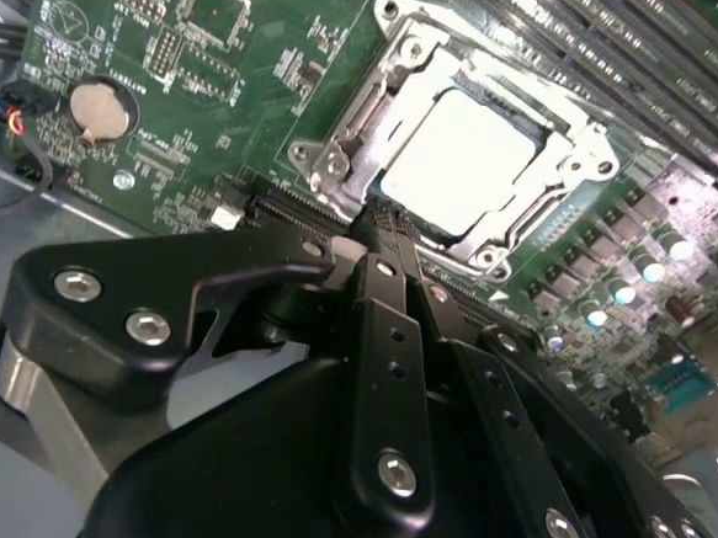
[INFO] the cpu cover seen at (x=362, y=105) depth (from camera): 16.0 centimeters
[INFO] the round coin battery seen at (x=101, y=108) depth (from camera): 16.2 centimeters
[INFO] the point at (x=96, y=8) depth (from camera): 15.0 centimeters
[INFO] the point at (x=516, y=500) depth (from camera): 6.7 centimeters
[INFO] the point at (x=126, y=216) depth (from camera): 19.3 centimeters
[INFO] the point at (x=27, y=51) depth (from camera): 15.8 centimeters
